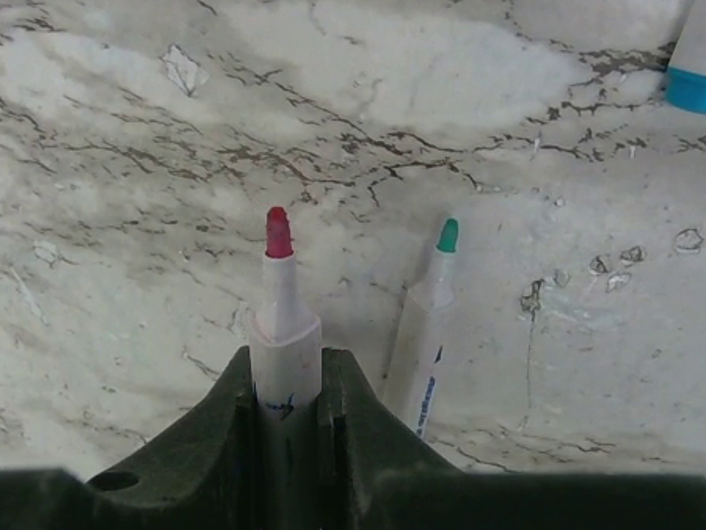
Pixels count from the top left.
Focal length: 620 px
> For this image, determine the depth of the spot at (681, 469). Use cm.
Approx. 16 cm
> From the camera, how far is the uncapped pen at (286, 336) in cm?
Approx. 10 cm
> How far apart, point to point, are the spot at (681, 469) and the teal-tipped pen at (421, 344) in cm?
Approx. 8 cm
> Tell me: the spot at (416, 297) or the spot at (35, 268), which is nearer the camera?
The spot at (416, 297)
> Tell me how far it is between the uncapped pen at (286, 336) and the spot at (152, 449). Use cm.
Approx. 3 cm
